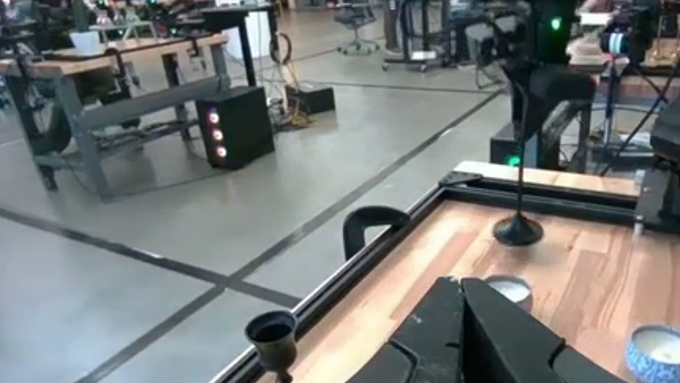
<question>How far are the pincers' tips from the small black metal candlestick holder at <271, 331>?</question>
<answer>246 millimetres.</answer>
